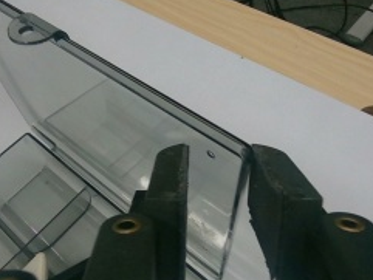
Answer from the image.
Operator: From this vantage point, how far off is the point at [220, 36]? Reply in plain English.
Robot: The range from the camera to the point at [220, 36] is 40.3 centimetres.
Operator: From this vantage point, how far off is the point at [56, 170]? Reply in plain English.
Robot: The range from the camera to the point at [56, 170] is 29.1 centimetres.
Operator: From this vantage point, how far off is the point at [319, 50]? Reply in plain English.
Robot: The range from the camera to the point at [319, 50] is 37.8 centimetres.
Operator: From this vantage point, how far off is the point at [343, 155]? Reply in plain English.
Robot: The range from the camera to the point at [343, 155] is 27.6 centimetres.
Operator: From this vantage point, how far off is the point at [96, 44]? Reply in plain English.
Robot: The range from the camera to the point at [96, 44] is 38.1 centimetres.
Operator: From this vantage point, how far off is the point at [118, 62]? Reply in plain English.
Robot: The range from the camera to the point at [118, 62] is 36.1 centimetres.
